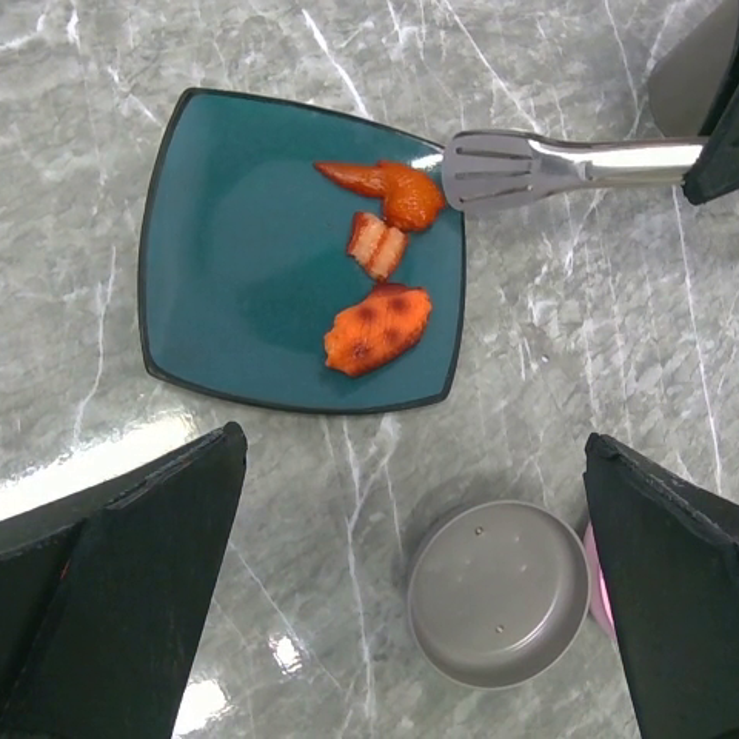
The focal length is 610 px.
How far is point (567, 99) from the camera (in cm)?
46.7
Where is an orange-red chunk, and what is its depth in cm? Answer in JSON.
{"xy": [405, 194], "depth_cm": 37.3}
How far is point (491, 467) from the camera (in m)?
0.391
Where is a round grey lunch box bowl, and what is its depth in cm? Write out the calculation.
Location: (499, 591)
Endpoints: (498, 501), (498, 687)
Size in pixels = 687 - 501 = 186 px
Real size: about 10.8 cm
Distance = focal length * real size / size in pixels = 610 * 10.8 / 186 = 35.4 cm
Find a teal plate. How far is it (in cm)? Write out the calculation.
Location: (247, 270)
Endpoints: (140, 234), (465, 280)
Size in pixels = sqrt((465 - 140)^2 + (280 - 234)^2) = 328 px
Real size: about 18.9 cm
Distance = focal length * real size / size in pixels = 610 * 18.9 / 328 = 35.1 cm
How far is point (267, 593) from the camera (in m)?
0.331
